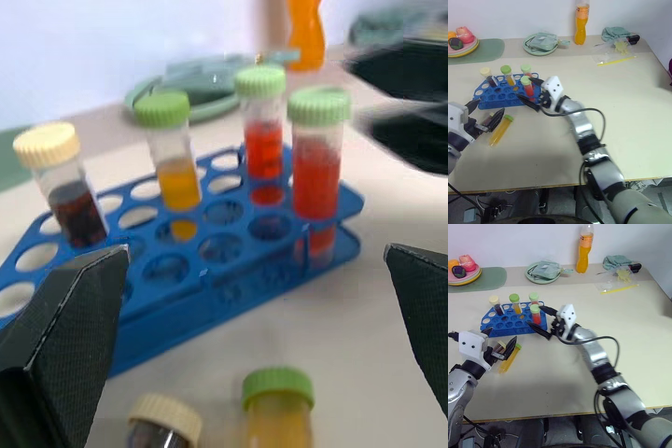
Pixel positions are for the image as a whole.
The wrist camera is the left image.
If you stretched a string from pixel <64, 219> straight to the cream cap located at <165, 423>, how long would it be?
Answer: roughly 13.6 centimetres
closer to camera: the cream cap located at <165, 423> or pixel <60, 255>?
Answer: the cream cap located at <165, 423>
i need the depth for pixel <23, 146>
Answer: roughly 19.8 centimetres
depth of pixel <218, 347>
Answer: roughly 22.1 centimetres
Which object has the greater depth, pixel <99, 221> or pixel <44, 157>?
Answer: pixel <99, 221>
